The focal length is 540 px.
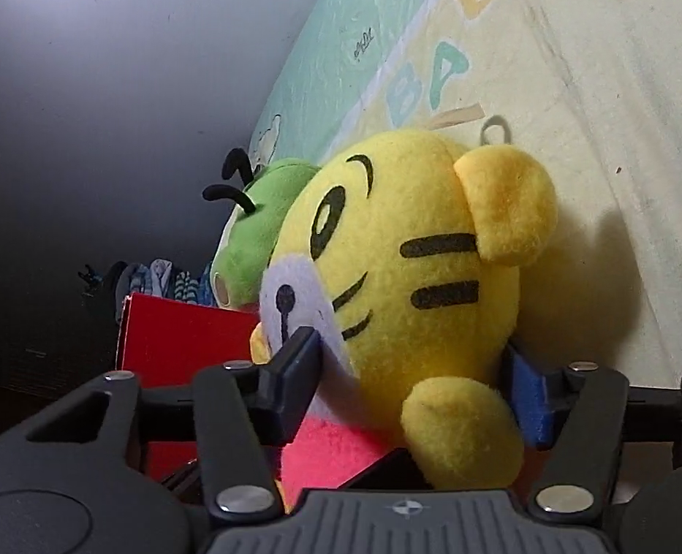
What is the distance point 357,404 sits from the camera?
0.128 meters

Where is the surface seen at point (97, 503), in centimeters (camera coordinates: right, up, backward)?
(-3.1, -2.8, -5.9)

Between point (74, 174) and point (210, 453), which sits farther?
point (74, 174)

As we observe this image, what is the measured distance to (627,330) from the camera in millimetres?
140

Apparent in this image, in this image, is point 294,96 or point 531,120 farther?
point 294,96

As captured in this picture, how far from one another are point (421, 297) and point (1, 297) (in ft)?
5.216

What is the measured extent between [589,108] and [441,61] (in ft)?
0.411

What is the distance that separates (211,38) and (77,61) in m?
0.202

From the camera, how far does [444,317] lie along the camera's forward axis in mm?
117

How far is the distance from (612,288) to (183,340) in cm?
24.6

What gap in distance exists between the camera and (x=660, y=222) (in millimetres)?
134

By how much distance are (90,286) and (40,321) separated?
47.8cm

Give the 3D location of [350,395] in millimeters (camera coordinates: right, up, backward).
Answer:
(2, -28, -129)

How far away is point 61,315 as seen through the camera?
1449 millimetres

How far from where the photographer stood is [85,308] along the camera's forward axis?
54.96 inches

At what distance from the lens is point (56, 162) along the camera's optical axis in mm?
840

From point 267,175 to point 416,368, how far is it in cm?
29.7

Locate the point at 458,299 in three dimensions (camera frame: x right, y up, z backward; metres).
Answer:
(0.025, -0.005, -0.117)

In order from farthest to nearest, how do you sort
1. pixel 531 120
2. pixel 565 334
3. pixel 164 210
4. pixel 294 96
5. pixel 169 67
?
pixel 164 210, pixel 169 67, pixel 294 96, pixel 531 120, pixel 565 334

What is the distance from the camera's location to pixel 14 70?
2.122ft

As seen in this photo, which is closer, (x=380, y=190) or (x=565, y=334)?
(x=380, y=190)

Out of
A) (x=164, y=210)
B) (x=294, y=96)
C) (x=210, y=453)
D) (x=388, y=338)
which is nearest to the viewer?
(x=210, y=453)

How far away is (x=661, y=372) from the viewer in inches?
4.99
